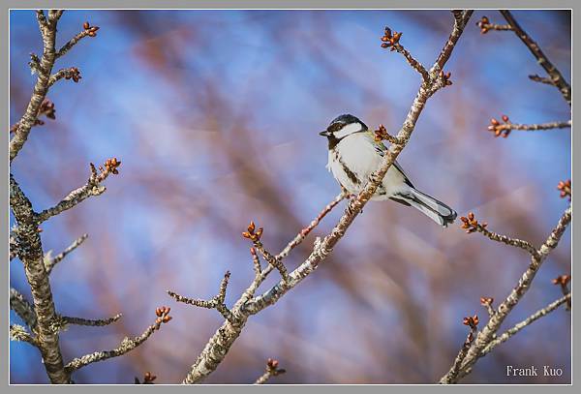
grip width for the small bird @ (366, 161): 1.8 in
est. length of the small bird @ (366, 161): 5.1 in
